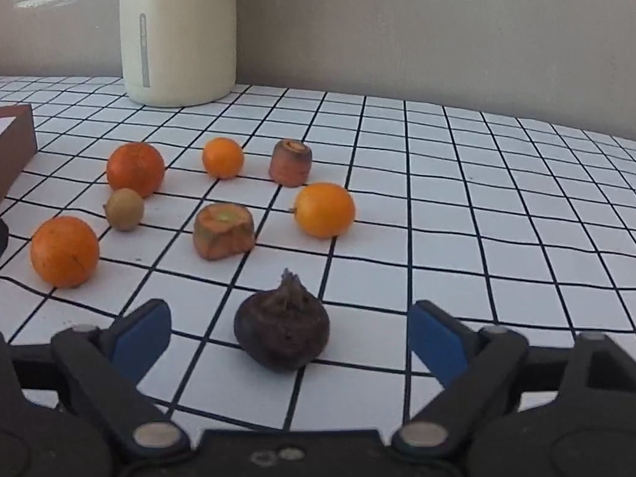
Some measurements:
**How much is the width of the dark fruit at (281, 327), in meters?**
0.038 metres.

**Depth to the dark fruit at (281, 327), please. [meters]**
0.183 metres.

